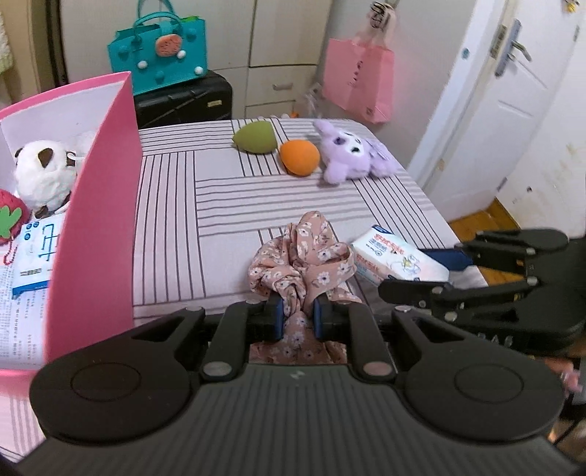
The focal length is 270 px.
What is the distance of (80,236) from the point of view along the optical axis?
0.342 feet

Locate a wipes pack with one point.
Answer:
(35, 249)

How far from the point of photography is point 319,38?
3.280 ft

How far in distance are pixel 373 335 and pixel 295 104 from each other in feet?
4.243

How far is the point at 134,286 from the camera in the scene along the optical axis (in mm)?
188

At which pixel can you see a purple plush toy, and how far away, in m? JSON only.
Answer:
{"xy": [353, 156], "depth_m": 0.301}

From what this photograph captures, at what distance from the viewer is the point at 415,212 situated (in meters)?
0.308

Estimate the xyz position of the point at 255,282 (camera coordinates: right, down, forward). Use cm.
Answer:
(-2.2, 3.0, 14.6)

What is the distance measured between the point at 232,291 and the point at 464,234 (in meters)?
1.438

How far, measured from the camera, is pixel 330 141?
0.314 metres

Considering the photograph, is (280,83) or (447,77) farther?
(280,83)

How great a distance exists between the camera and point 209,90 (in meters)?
0.753

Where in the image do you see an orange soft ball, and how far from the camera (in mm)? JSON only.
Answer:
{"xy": [299, 157], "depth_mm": 292}

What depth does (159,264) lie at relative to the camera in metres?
0.207

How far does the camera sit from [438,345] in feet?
0.216

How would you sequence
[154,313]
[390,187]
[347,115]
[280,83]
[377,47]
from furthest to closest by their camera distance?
[280,83], [347,115], [377,47], [390,187], [154,313]

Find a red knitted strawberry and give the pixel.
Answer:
(11, 216)

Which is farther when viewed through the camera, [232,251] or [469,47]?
[469,47]

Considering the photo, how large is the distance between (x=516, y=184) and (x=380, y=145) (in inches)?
59.72

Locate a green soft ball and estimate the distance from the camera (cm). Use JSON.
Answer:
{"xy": [254, 137], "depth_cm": 31.0}

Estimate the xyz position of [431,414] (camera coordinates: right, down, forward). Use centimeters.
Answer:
(2.8, 3.9, 4.1)

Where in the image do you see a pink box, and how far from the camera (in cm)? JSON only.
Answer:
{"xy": [98, 204], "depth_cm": 13.4}

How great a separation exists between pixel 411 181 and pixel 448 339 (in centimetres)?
31.6
